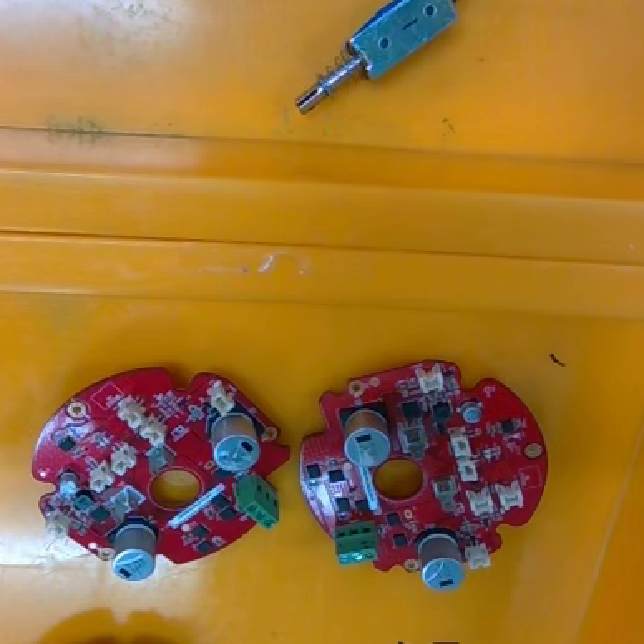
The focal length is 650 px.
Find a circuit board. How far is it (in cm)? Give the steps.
Position in the image: (475, 462)
Edge pixels: (301, 465), (546, 465)
Apparent size = 546 - 301 = 245 px
Actual size ≈ 9.1 cm
Distance = focal length · actual size / apparent size = 650 · 9.1 / 245 = 24.1 cm
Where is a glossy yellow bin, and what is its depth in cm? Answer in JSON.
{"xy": [77, 115], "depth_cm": 20.6}
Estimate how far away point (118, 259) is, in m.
0.159
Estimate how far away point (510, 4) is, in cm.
19.7
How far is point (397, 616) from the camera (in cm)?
28.7
